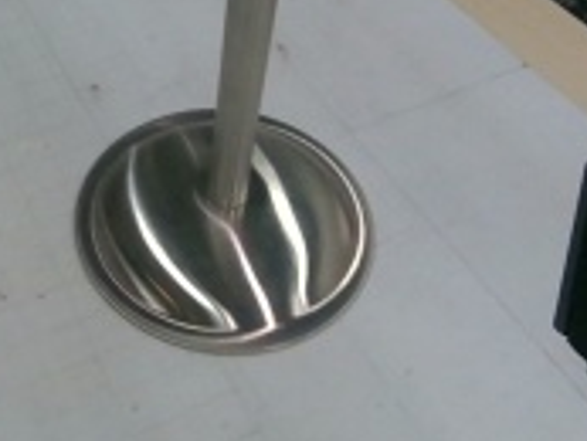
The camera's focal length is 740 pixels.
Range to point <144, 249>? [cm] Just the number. 34.8
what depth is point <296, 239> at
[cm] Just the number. 36.5
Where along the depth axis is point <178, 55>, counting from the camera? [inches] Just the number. 17.4
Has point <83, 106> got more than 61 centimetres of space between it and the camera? no
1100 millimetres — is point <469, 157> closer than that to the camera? yes
